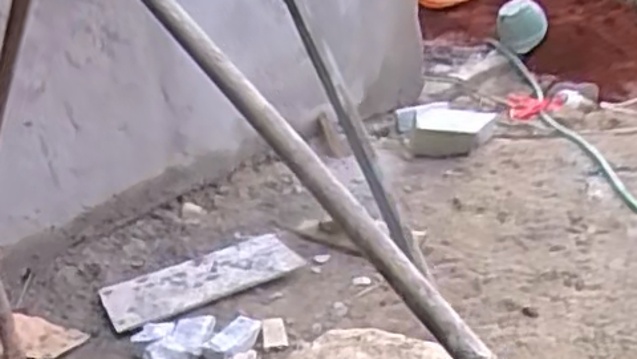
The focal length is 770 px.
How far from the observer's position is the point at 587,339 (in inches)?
57.72

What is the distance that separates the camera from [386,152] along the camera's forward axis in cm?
250.7

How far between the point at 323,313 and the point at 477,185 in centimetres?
68.6

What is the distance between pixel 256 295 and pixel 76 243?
0.619 metres

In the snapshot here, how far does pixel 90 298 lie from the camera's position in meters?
1.986

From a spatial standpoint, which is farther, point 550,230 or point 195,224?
point 195,224

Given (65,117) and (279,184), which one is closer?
(65,117)

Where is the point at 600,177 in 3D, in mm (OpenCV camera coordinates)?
(769, -5, 2106)

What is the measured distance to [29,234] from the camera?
6.900 feet

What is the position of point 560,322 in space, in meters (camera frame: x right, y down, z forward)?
(0.483, 0.285, 1.527)

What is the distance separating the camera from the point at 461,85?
2914mm

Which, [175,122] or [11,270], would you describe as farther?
[175,122]

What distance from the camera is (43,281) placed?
207.1 cm

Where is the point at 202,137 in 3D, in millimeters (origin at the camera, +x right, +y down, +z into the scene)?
(-346, -124, 2292)

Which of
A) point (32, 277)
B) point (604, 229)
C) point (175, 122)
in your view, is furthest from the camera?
point (175, 122)

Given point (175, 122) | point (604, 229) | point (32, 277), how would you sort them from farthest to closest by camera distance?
point (175, 122), point (32, 277), point (604, 229)

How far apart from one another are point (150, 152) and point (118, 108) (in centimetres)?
16.6

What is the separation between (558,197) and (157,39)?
1156 mm

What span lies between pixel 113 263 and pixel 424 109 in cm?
112.7

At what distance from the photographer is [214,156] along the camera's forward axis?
2294 millimetres

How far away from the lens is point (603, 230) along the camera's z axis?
6.110ft

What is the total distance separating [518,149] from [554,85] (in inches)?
20.85

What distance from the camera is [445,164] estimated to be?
2308mm
